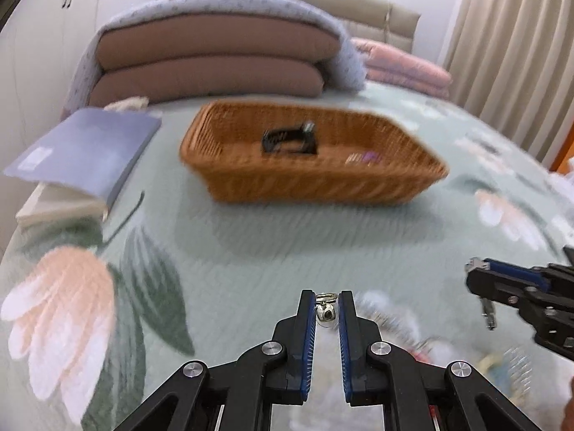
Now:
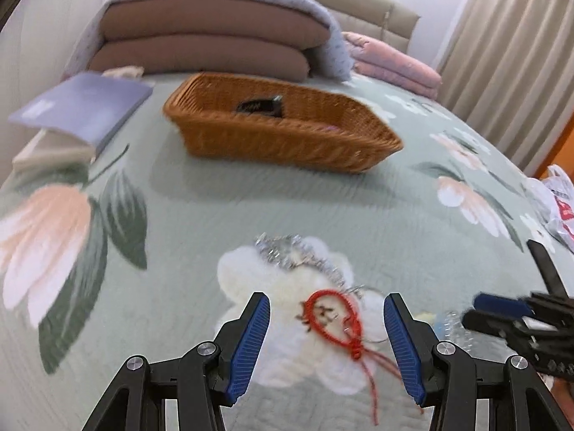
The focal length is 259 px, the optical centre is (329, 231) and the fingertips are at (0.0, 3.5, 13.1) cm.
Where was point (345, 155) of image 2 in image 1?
[389, 188]
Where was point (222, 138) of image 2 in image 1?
[253, 184]
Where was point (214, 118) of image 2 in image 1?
[245, 164]
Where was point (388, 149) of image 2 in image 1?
[435, 177]
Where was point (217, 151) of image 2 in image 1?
[248, 196]
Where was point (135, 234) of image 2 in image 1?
[172, 313]
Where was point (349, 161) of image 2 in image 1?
[392, 194]
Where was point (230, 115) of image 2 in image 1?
[259, 155]
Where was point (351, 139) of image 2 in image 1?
[396, 173]
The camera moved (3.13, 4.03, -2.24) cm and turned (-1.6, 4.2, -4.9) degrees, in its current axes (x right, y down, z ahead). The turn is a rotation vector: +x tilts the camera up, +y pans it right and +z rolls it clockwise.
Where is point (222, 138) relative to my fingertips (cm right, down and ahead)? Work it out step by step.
In image 1: (253, 184)
Lens distortion: too large to triangulate
Depth by eye ≈ 23.7 cm
Right of the camera ≈ -11.0 cm
Down from the camera ≈ -9.4 cm
From the fingertips = (right, down, depth) - fingertips = (-11.0, -9.4, 23.7) - (0.0, 3.5, 13.1) = (-11.0, -12.9, 10.6) cm
Between the fingers? no
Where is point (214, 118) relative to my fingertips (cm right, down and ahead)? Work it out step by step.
In image 1: (245, 164)
Lens distortion: too large to triangulate
Depth by eye ≈ 20.5 cm
Right of the camera ≈ -10.5 cm
Down from the camera ≈ -10.4 cm
From the fingertips = (right, down, depth) - fingertips = (-10.5, -10.4, 20.5) - (0.0, 3.5, 13.1) = (-10.5, -13.9, 7.4) cm
Between the fingers? no
